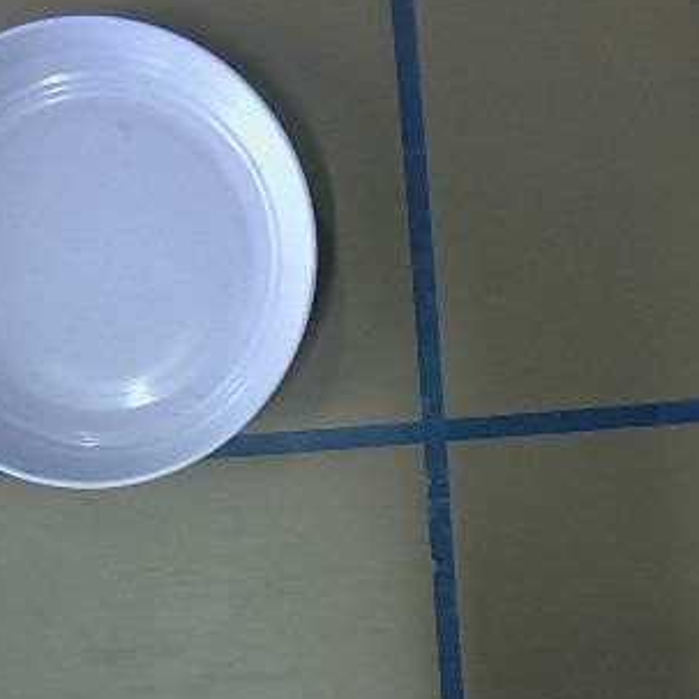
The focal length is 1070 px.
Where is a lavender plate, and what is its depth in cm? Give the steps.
Location: (91, 245)
Edges: (87, 17), (87, 487)
Apparent size = 487 − 17 = 470 px
Real size ≈ 19.9 cm
Depth = focal length × real size ÷ apparent size = 1070 × 19.9 ÷ 470 = 45.3 cm
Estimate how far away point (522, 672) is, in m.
0.475
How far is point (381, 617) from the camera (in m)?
0.479
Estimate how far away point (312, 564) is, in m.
0.480
